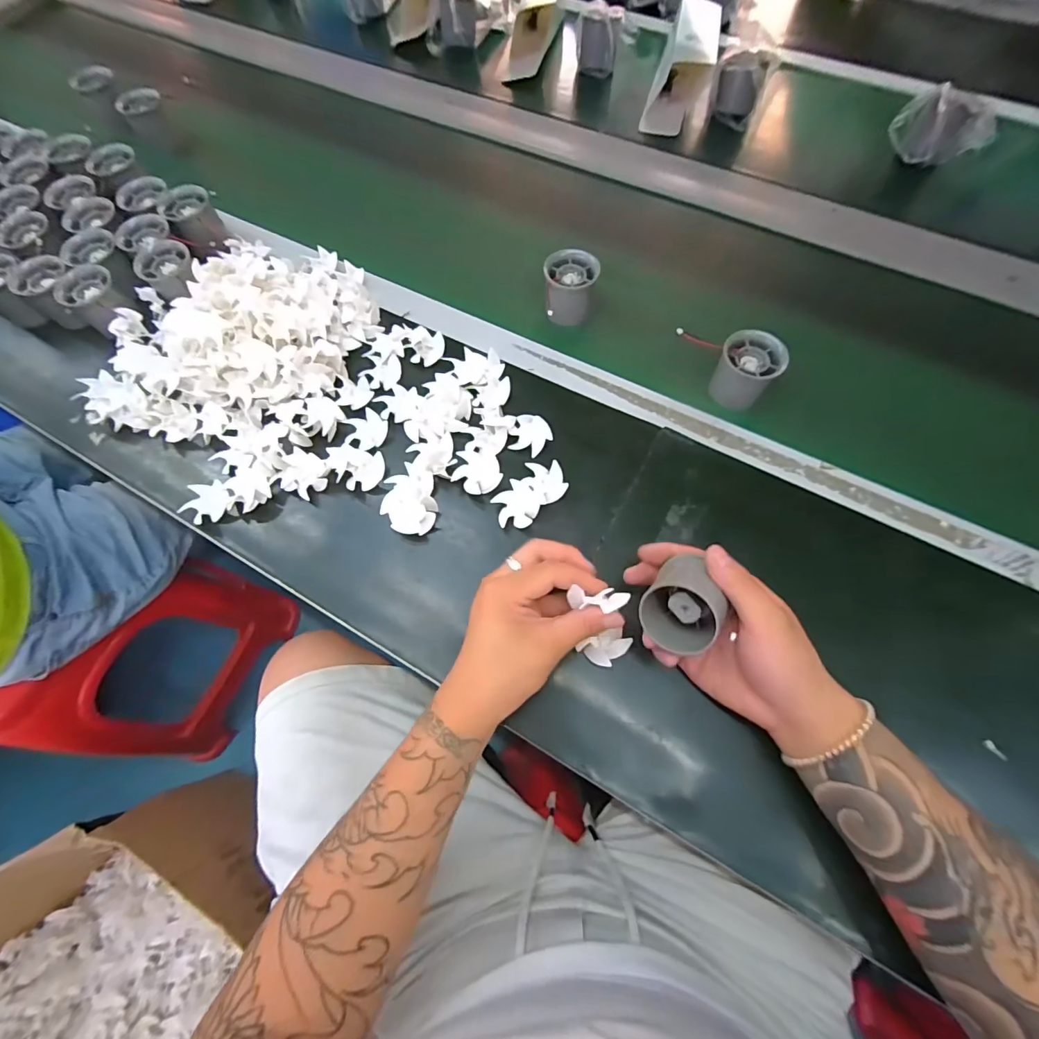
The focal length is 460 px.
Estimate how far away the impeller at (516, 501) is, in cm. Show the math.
Edge pixels: (490, 501), (542, 501)
Actual size ~ 4.6 cm
Size in pixels = 542 - 490 = 52 px
Depth = focal length * actual size / size in pixels = 460 * 4.6 / 52 = 40.7 cm
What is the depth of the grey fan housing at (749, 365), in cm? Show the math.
Edge pixels: (776, 336), (713, 400)
Actual size ~ 8.6 cm
Size in pixels = sqrt((776 - 713)**2 + (400 - 336)**2) = 90 px
Depth = focal length * actual size / size in pixels = 460 * 8.6 / 90 = 44.0 cm
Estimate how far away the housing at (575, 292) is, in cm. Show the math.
Edge pixels: (571, 248), (571, 327)
Actual size ~ 8.3 cm
Size in pixels = 327 - 248 = 79 px
Depth = focal length * actual size / size in pixels = 460 * 8.3 / 79 = 48.3 cm
